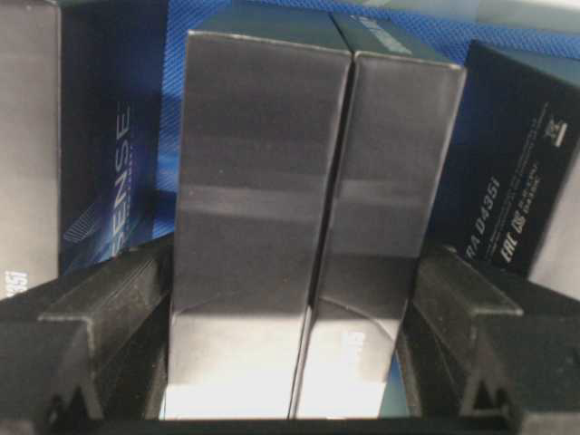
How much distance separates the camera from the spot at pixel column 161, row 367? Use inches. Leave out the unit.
5.3
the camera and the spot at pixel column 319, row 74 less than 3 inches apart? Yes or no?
no
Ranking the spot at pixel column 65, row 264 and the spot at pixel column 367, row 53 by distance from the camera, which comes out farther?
spot at pixel column 65, row 264
